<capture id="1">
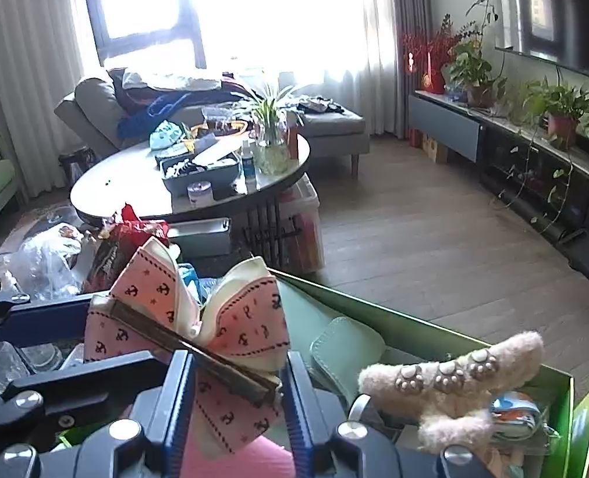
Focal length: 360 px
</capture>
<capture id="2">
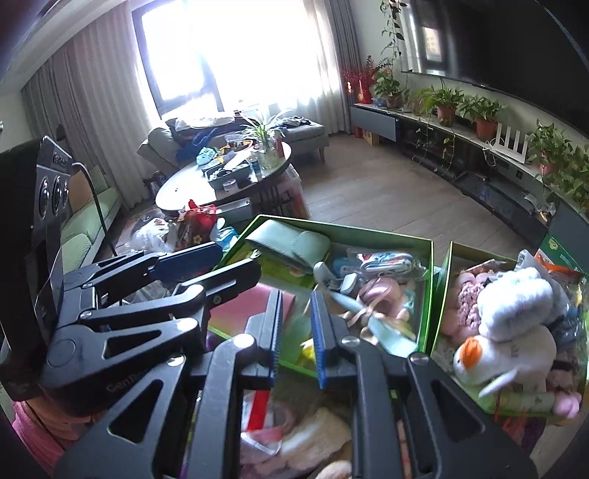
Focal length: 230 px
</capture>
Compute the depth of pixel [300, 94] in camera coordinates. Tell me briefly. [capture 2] Along the camera's viewing axis, pixel [300, 94] is 207.9cm out.
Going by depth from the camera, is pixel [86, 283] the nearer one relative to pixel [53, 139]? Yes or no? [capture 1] yes
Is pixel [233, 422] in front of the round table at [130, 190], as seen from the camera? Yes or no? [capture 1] yes
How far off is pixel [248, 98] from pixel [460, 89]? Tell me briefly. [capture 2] In the real scene, pixel [460, 89] and pixel [248, 98] are separated by 197.1cm, point to point.
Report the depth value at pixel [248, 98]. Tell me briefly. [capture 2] Along the camera's viewing axis, pixel [248, 98] is 200.5cm out.
